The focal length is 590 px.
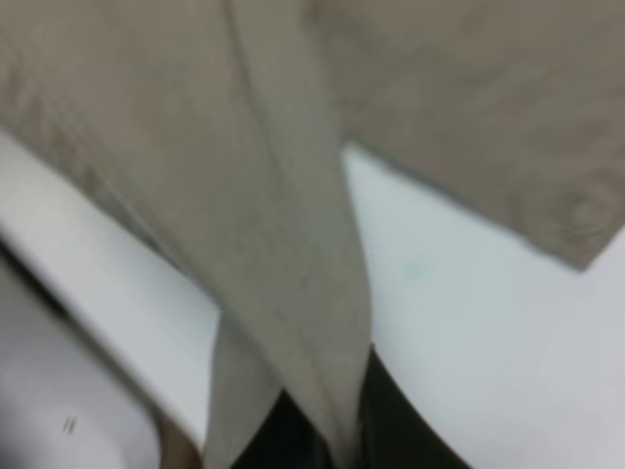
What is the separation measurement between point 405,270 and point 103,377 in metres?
0.312

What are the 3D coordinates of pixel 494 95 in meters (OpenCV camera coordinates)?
(0.097, -0.074, 0.321)

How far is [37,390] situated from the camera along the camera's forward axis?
1.642ft

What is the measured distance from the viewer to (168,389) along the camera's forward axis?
40.1 centimetres

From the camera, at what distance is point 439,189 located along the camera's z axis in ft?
1.125

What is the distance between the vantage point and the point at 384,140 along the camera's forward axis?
0.329 meters

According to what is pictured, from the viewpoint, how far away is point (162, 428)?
0.543m

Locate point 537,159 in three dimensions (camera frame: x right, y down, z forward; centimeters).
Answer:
(12.3, -4.0, 32.8)

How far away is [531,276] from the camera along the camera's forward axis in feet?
1.174

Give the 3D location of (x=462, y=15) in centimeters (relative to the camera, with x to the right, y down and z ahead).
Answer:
(7.7, -11.4, 31.3)

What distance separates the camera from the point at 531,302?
0.362 m

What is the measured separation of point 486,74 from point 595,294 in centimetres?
15.5

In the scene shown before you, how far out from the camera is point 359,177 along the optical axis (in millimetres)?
339

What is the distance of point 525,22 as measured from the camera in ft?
1.041

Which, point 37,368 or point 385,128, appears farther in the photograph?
point 37,368

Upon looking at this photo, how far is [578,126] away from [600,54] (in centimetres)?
4.1

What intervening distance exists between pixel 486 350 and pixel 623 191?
0.401ft

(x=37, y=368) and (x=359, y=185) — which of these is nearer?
(x=359, y=185)

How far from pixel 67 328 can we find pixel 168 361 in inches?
6.61

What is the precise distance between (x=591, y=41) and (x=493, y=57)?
56 mm

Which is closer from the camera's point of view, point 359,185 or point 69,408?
point 359,185
